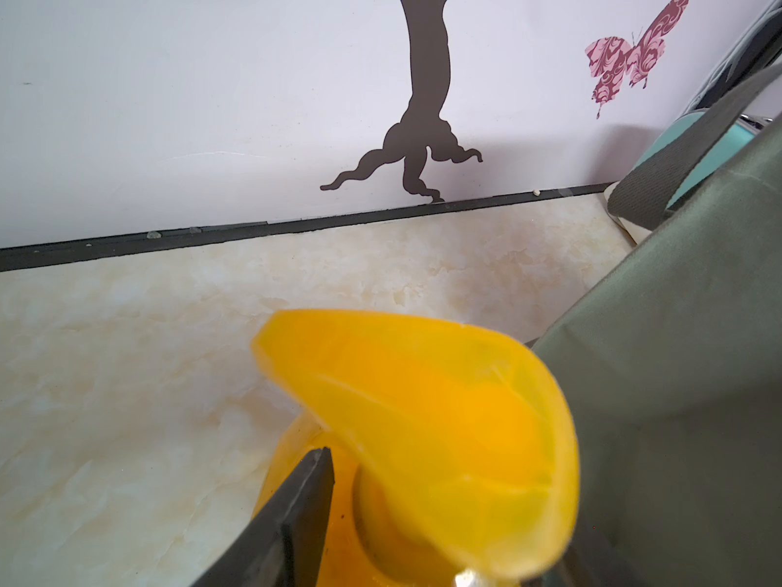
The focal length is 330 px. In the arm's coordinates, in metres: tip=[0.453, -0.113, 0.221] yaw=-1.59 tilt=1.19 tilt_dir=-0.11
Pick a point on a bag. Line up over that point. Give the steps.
Bag: at (713, 359)
Where the gripper would land: (361, 538)
Error right in the image: about 0.174 m
Error up in the image: about 0.062 m
Image right, in the arm's axes = (cos(yaw), sin(yaw)) = (cos(-1.59), sin(-1.59)) = (-0.019, -1.000)
Image up, in the arm's axes = (-sin(yaw), cos(yaw)) = (1.000, -0.019)
Move = error right * image right + error up * image up = 0.174 * (-0.019, -1.000) + 0.062 * (1.000, -0.019) = (0.059, -0.175) m
New position = tip + move = (0.453, -0.113) + (0.059, -0.175) = (0.512, -0.288) m
Distance to move = sqrt(0.059^2 + (-0.175)^2) = 0.185 m
Already lined up (within 0.02 m)? 0.185 >= 0.02, so no
